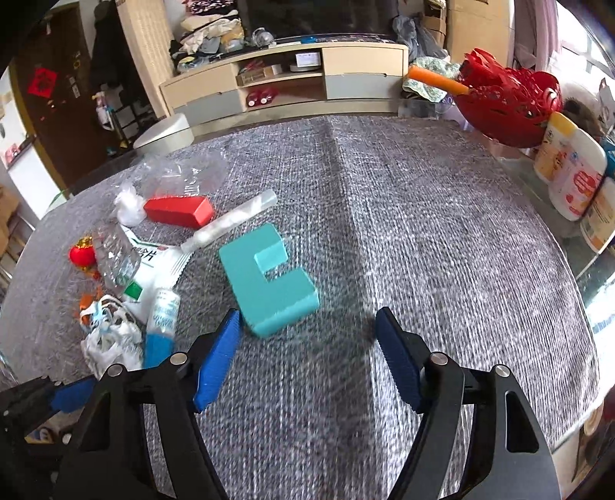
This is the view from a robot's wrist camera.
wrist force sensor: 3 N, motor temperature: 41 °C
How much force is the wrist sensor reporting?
3 N

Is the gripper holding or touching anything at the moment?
No, the gripper's jaws are open and nothing is held between them.

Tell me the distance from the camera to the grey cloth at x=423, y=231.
15.5 cm.

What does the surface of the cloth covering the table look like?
Flecked grey, with a woven texture

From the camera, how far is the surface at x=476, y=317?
11.1 cm.

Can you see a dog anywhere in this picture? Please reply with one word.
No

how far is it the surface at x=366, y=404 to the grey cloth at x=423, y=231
12.0 cm.

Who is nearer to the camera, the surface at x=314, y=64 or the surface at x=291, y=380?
The surface at x=291, y=380.

